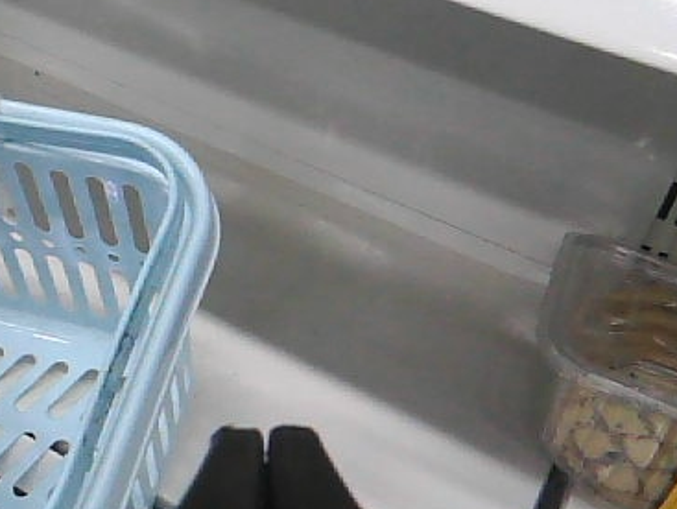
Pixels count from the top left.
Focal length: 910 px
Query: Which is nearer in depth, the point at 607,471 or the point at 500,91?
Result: The point at 607,471
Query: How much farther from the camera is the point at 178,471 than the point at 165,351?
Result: 14.7 centimeters
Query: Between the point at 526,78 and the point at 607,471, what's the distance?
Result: 27.3 centimeters
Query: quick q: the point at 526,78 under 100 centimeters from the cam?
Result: Yes
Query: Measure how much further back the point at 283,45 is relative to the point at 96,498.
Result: 43.1 centimeters
